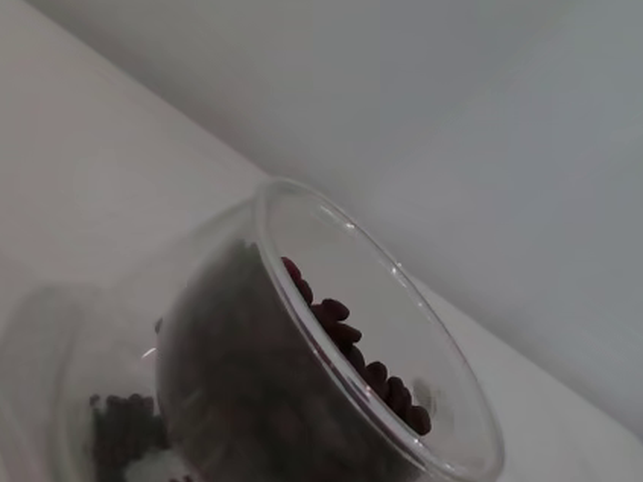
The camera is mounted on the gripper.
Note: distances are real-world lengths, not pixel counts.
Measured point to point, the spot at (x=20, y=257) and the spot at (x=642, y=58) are 40 cm apart.
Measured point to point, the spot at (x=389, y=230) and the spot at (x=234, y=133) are 14 cm apart.
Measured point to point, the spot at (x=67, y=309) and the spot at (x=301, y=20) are 23 cm apart.
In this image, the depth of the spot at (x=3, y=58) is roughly 35 cm.
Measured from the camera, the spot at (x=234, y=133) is 48 cm away.
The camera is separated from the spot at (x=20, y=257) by 28 cm.
